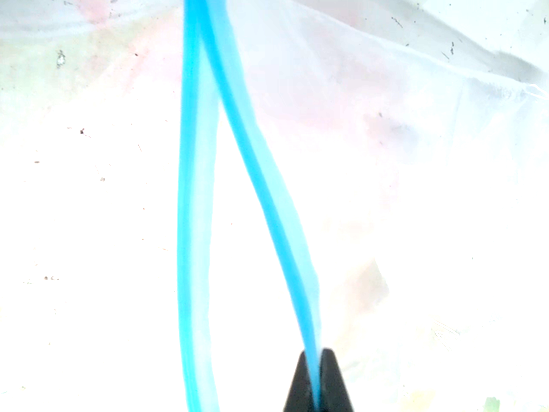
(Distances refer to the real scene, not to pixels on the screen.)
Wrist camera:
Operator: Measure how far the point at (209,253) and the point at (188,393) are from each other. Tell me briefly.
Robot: Approximately 9.4 cm.
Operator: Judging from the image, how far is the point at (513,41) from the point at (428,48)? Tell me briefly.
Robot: That's roughly 9.6 cm.
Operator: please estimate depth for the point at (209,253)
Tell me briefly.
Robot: About 20.5 cm from the camera.
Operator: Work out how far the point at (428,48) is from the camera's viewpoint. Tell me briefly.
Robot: Roughly 21.7 cm from the viewpoint.
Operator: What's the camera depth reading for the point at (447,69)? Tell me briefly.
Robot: Close to 22.2 cm.
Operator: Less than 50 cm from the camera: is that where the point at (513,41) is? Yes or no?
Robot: Yes.
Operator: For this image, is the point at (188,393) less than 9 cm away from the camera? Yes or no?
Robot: No.
